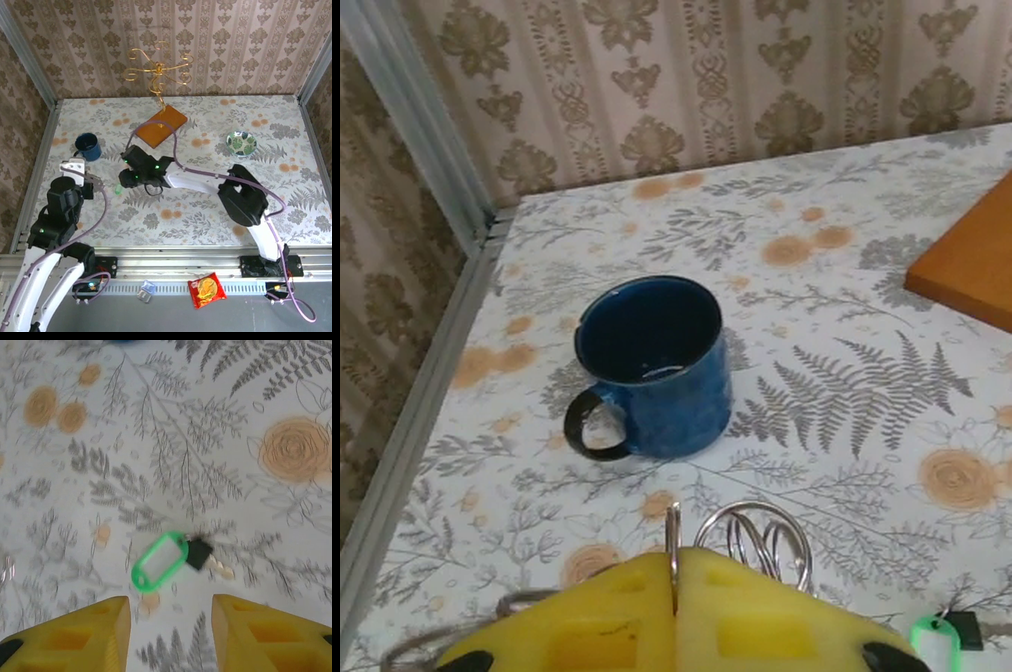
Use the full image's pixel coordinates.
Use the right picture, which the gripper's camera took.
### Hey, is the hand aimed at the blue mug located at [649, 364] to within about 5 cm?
No.

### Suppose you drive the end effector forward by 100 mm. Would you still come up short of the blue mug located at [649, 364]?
Yes.

